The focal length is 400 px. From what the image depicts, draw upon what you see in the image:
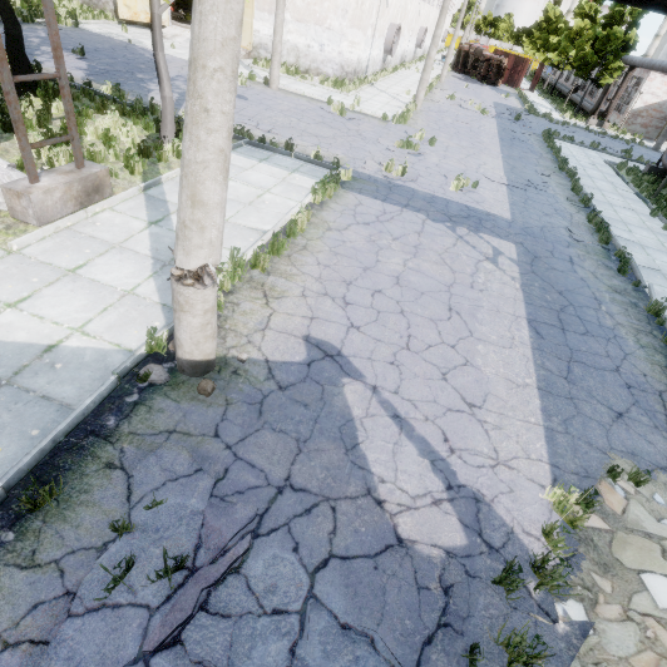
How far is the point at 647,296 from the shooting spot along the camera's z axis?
32.0 feet

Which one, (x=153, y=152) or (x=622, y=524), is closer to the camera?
(x=622, y=524)

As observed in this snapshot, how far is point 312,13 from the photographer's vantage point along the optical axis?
21950 millimetres

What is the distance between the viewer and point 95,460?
4.33 m

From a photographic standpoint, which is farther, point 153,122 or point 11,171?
point 153,122

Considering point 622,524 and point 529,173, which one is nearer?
point 622,524

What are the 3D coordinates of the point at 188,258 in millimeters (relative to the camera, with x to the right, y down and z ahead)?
(-1524, -801, 4295)

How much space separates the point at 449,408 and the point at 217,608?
3.65 meters

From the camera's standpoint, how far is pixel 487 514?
462cm

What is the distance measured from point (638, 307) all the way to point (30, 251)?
12.4 metres

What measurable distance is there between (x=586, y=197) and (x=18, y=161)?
17.1 m

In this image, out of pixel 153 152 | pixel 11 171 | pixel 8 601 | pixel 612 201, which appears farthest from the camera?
pixel 612 201

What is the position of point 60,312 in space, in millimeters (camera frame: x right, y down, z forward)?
(-3773, -305, 5757)

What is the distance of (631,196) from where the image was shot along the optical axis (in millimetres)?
17262

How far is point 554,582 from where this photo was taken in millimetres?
3797

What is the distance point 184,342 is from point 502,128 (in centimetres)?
2568

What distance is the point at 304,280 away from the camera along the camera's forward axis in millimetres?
7451

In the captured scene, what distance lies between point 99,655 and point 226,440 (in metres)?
2.00

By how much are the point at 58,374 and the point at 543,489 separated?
6.11 meters

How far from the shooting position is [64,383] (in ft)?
16.2

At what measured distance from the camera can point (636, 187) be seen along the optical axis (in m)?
18.6

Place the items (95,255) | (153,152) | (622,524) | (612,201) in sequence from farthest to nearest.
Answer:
(612,201)
(153,152)
(95,255)
(622,524)

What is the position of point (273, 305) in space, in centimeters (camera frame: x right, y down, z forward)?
(-98, -49, 674)
